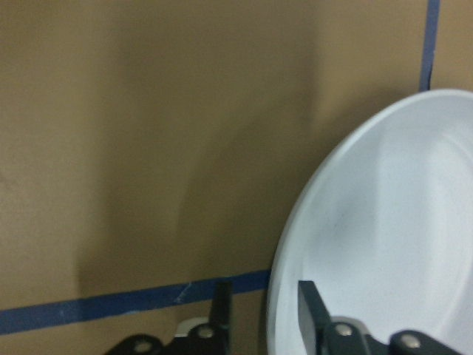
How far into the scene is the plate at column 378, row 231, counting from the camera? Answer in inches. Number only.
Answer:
7.7
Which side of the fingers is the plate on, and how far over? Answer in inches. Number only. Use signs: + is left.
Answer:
-2.6
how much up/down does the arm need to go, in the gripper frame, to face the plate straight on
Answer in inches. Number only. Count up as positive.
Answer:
+0.9
